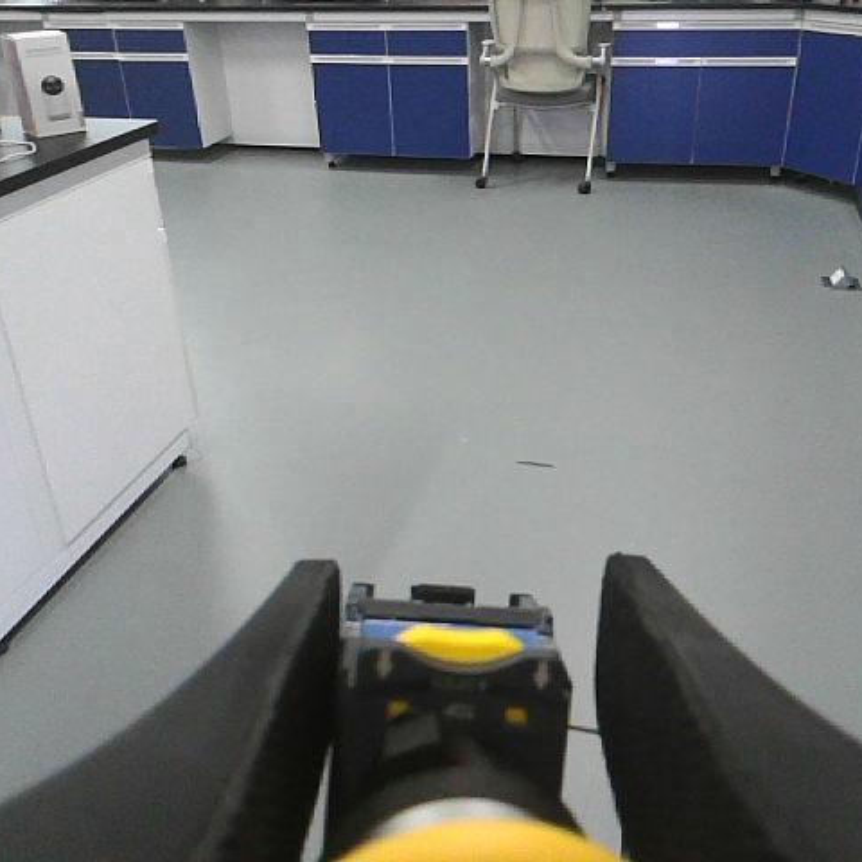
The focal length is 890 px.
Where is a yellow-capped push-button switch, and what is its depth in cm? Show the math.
Location: (440, 642)
Edges: (397, 640), (523, 649)
Apparent size = sqrt((523 - 397)**2 + (649 - 640)**2) = 126 px
Actual size ~ 1.5 cm
Depth = focal length * actual size / apparent size = 890 * 1.5 / 126 = 10.6 cm
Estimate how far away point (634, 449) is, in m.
2.111
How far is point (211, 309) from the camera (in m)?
2.974
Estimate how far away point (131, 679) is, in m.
1.497
